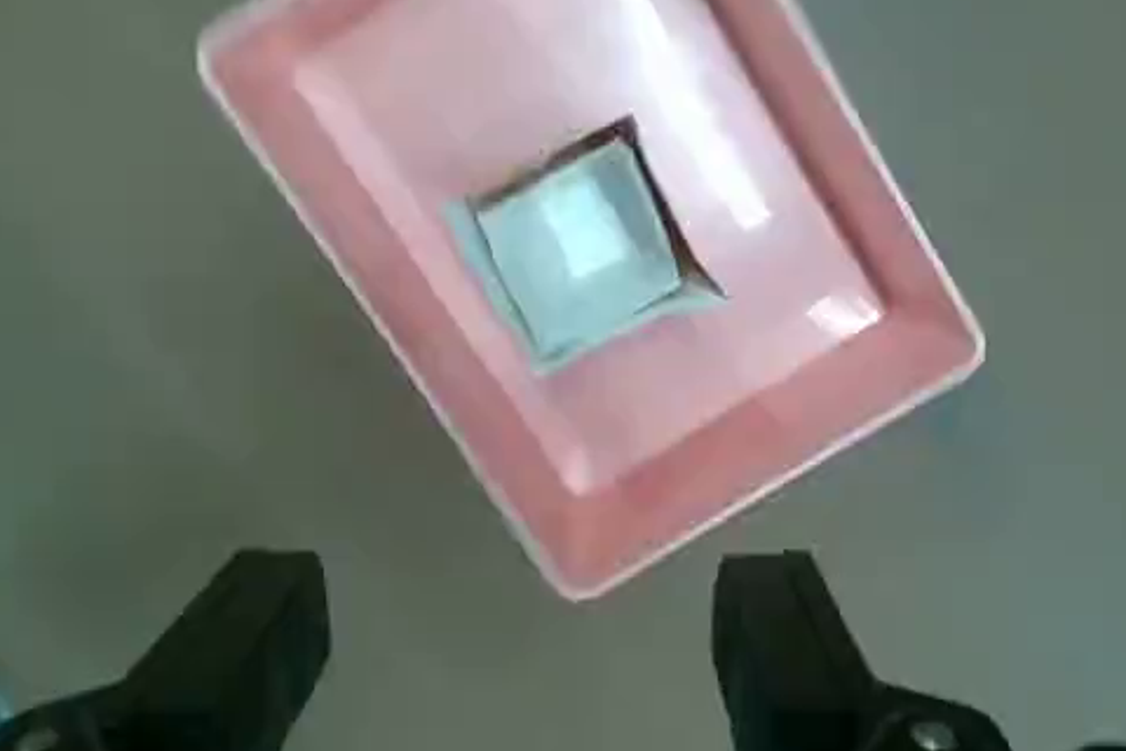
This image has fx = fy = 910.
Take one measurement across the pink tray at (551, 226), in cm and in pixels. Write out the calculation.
Real size ≈ 23.9 cm
Edges: (386, 336), (817, 49)
Size in the image = √((817 - 386)² + (336 - 49)²) = 518 px
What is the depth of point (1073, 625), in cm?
56.4
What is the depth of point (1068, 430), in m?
0.54
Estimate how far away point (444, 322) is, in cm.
50.4
